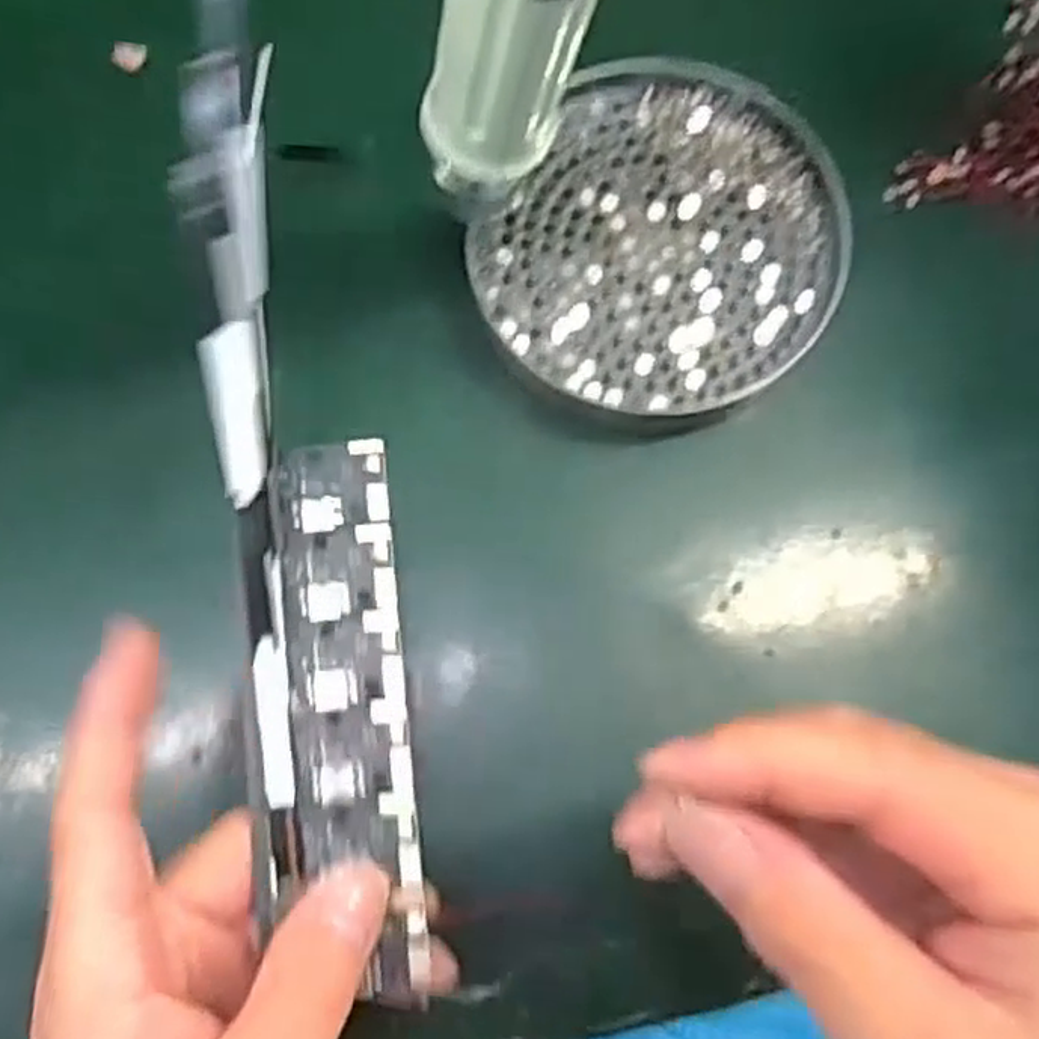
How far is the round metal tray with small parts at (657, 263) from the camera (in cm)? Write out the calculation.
Opposite edges: (462, 241), (851, 241)
True size ≈ 12.1 cm
Size in the image = 851 - 462 = 389 px
Focal length ≈ 1040 px
Depth = focal length × true size / size in the image = 1040 × 12.1 / 389 = 32.3 cm
